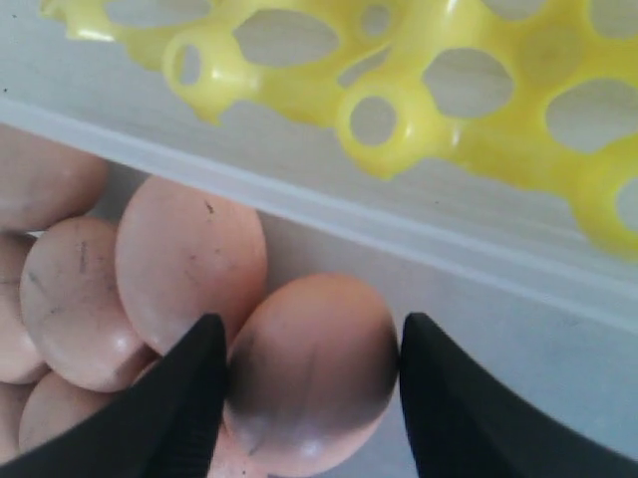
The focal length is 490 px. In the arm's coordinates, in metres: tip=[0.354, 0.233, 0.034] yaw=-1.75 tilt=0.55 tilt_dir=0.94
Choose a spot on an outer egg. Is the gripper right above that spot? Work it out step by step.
Outer egg: at (308, 368)
Going straight down, the gripper lands at: (315, 348)
Error right in the picture ≈ 0.005 m
Error up in the picture ≈ 0.001 m
Picture right, in the arm's axes = (cos(yaw), sin(yaw)) = (cos(-1.75), sin(-1.75)) = (-0.178, -0.984)
Picture up, in the arm's axes = (-sin(yaw), cos(yaw)) = (0.984, -0.178)
Move = error right × picture right + error up × picture up = 0.005 × (-0.178, -0.984) + 0.001 × (0.984, -0.178) = (0.000, -0.005) m
Target = tip + move = (0.354, 0.233) + (0.000, -0.005) = (0.354, 0.228) m
Length of the move = √(0.000² + (-0.005)²) = 0.005 m
Lined up (within 0.02 m)? 0.005 < 0.02, so yes
